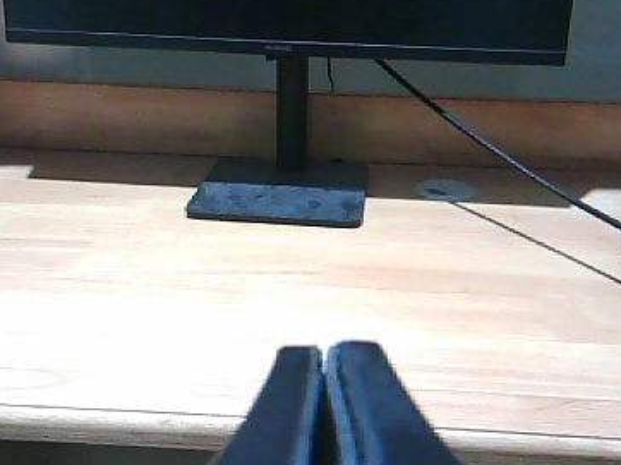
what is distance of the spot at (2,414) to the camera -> approximately 535 mm
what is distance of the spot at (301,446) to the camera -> approximately 89 mm
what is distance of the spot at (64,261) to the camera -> approximately 728 mm
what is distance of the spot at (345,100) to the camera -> approximately 974 mm
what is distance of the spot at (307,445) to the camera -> approximately 89 mm
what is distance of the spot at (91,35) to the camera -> approximately 818 mm
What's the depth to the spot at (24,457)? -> approximately 576 mm
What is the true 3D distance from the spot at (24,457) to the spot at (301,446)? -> approximately 538 mm
